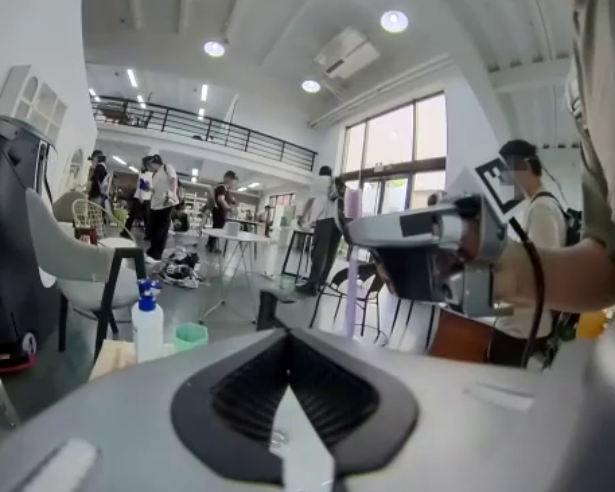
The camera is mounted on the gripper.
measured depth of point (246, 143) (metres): 5.30
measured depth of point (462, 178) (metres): 0.17
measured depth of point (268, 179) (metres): 6.29
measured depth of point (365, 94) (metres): 4.43
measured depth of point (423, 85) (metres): 3.48
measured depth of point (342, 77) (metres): 4.45
